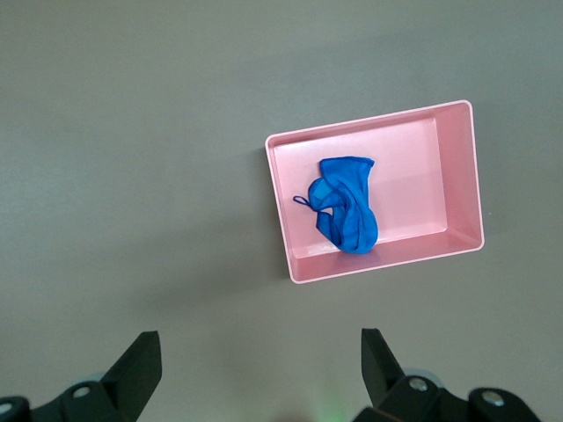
The pink bin at <457, 176> lies at roughly 22.8 inches from the camera.
The z-distance from the camera to the surface at <327, 211> is 24.9 inches.
The distance between the lens and the surface at <213, 340> is 26.6 inches.
The camera is separated from the surface at <502, 141> by 24.5 inches.
Going straight from the pink bin at <457, 176> to the surface at <327, 211> covers 9.1 inches.
The distance from the camera to the blue rag at <346, 205> is 23.8 inches.
